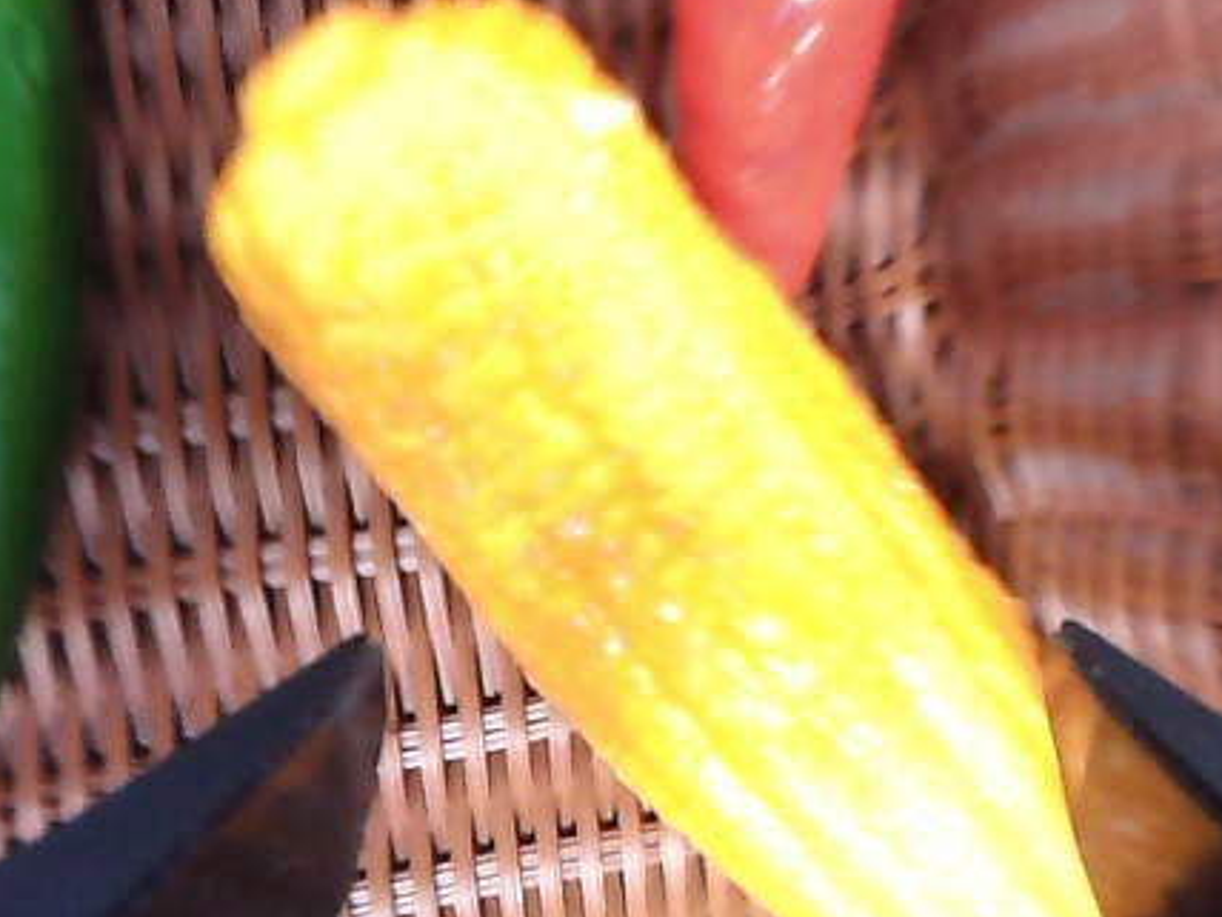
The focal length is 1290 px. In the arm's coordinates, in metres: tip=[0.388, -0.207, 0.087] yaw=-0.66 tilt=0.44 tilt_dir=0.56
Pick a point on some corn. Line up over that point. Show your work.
Corn: pixel (640, 609)
Spot straight below the gripper: (725, 657)
Gap right in the picture ≈ -0.008 m
Gap up in the picture ≈ 0.005 m
Picture right, in the arm's axes = (cos(yaw), sin(yaw)) = (cos(-0.66), sin(-0.66)) = (0.790, -0.613)
Picture up, in the arm's axes = (-sin(yaw), cos(yaw)) = (0.613, 0.790)
Move = gap right · picture right + gap up · picture up = -0.008 · (0.790, -0.613) + 0.005 · (0.613, 0.790) = (-0.003, 0.009) m
Target = tip + move = (0.388, -0.207) + (-0.003, 0.009) = (0.385, -0.198) m
Distance to move = √((-0.003)² + 0.009²) = 0.009 m
Lined up before moving (within 0.02 m)? 0.009 < 0.02, so yes
